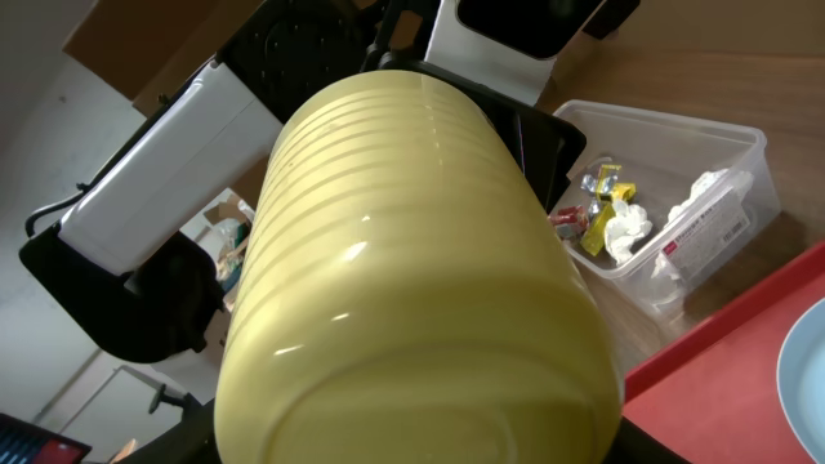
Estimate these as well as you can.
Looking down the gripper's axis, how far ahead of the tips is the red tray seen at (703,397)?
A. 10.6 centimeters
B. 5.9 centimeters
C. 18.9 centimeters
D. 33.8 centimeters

C.

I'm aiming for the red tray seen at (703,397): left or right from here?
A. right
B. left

A.

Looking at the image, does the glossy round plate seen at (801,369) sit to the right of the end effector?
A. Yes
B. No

A.

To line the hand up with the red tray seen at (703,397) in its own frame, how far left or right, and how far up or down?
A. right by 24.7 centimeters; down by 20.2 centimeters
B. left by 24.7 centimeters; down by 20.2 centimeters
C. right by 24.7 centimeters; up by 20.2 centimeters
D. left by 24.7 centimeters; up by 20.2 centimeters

A.

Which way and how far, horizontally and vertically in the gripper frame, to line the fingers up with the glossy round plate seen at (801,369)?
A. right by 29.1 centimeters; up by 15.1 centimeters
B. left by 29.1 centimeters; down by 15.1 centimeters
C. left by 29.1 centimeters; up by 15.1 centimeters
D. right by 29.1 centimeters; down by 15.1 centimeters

D.

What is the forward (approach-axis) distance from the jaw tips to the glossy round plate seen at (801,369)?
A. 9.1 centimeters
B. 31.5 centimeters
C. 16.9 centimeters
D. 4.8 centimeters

C.

